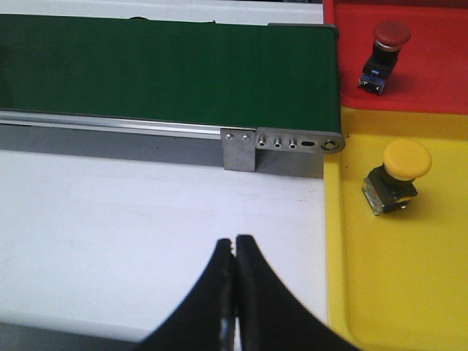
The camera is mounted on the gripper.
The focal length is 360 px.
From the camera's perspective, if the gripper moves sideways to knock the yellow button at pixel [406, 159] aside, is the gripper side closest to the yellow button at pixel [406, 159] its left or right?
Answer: Right
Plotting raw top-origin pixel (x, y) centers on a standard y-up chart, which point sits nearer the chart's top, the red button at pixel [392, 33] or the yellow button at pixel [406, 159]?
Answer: The yellow button
